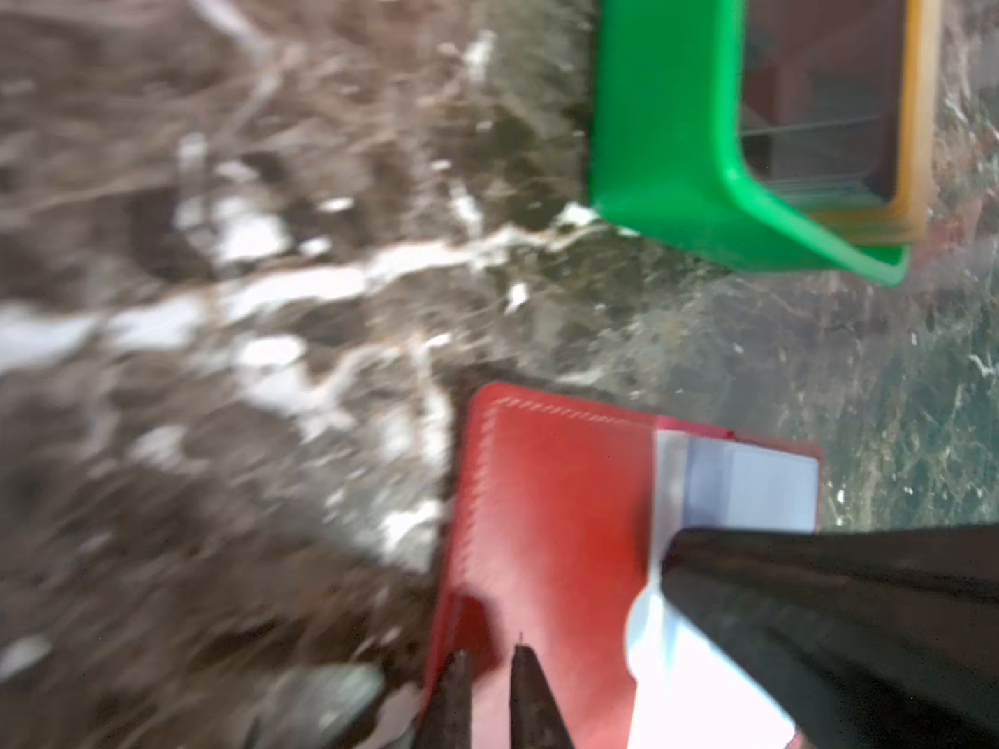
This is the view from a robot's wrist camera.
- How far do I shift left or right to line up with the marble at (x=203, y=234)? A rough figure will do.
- That's 4 centimetres left.
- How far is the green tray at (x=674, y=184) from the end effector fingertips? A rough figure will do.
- That's about 10 centimetres.
